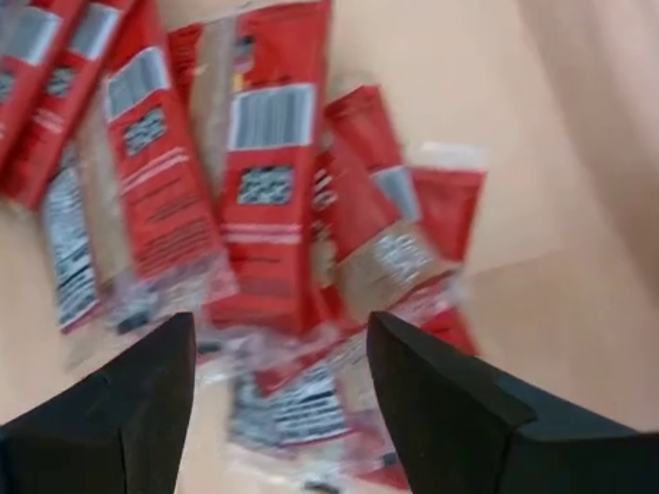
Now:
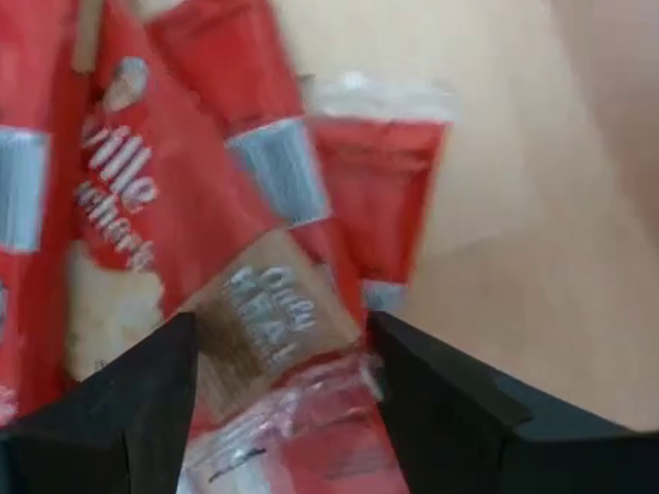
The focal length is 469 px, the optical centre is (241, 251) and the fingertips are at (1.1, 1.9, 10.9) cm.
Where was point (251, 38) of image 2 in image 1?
[378, 122]
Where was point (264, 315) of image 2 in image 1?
[398, 259]
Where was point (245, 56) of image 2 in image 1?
[375, 131]
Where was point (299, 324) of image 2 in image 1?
[419, 262]
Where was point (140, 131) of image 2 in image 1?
[326, 167]
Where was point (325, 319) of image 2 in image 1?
[434, 259]
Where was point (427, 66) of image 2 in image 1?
[473, 139]
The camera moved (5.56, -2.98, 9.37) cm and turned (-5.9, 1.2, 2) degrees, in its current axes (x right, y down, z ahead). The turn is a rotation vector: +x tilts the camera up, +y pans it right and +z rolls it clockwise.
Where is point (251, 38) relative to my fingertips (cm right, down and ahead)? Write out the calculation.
Same point in image 1: (378, 122)
Lens distortion: small
Without the rotation = (378, 122) rotated by (5.9, -1.2, -2) degrees = (366, 65)
Disparity in x = 366 − 251 = 115 px
Pixels from centre = 366 − 241 = 125 px
Depth = (focal length × move right − pixels from centre × move ahead) ÷ disparity = (469 × 5.56 − 125 × 9.37) ÷ 115 = (2607.64 − 1171.25) ÷ 115 = 1436.39 ÷ 115 = 12.5 cm
Right of the camera = (x − centre x) × depth ÷ focal length = (251 − 241) × 12.5 ÷ 469 = 0.3 cm
Down from the camera = (y − centre y) × depth ÷ focal length = (38 − 251) × 12.5 ÷ 469 = -5.7 cm
Offset = (right, down, depth) − fingertips = (0.3, -5.7, 12.5) − (1.1, 1.9, 10.9) = (-0.8, -7.6, 1.6) cm
Would the fingertips close on that exact spot? no
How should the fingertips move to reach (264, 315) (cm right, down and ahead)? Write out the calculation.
Same point in image 1: (398, 259)
Lens distortion: small
Without the rotation = (398, 259) rotated by (5.9, -1.2, -2) degrees = (387, 205)
Disparity in x = 387 − 264 = 123 px
Pixels from centre = 387 − 241 = 146 px
Depth = (focal length × move right − pixels from centre × move ahead) ÷ disparity = (469 × 5.56 − 146 × 9.37) ÷ 123 = (2607.64 − 1368.02) ÷ 123 = 1239.62 ÷ 123 = 10.1 cm
Right of the camera = (x − centre x) × depth ÷ focal length = (264 − 241) × 10.1 ÷ 469 = 0.5 cm
Down from the camera = (y − centre y) × depth ÷ focal length = (315 − 251) × 10.1 ÷ 469 = 1.4 cm
Offset = (right, down, depth) − fingertips = (0.5, 1.4, 10.1) − (1.1, 1.9, 10.9) = (-0.6, -0.5, -0.8) cm
Would the fingertips close on that exact spot? yes
